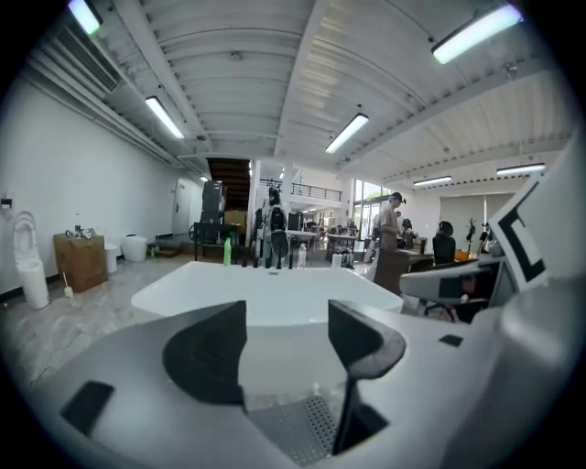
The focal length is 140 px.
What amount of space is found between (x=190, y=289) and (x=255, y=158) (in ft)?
11.73

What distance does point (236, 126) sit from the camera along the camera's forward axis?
2.29m

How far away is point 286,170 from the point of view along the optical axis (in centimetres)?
351.1

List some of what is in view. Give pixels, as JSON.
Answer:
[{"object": "dotted mat", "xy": [293, 431]}]

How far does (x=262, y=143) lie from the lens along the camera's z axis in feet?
9.77

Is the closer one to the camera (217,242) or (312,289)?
(312,289)

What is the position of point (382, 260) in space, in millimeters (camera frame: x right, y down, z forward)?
(1191, 353, 1637)

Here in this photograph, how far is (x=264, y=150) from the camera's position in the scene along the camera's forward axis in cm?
323.1

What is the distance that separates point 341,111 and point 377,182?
3135mm

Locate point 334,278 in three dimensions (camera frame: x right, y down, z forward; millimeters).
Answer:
(338, 363, 1063)

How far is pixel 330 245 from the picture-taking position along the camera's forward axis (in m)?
4.03

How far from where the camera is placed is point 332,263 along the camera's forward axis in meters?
1.32

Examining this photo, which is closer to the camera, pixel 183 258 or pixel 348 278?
pixel 348 278

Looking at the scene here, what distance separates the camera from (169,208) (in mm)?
3513

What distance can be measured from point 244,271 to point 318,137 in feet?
9.89

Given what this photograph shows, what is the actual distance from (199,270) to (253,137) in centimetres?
310.3

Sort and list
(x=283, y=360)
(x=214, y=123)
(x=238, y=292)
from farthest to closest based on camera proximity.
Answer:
(x=214, y=123), (x=238, y=292), (x=283, y=360)

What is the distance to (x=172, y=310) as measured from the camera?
0.43 m
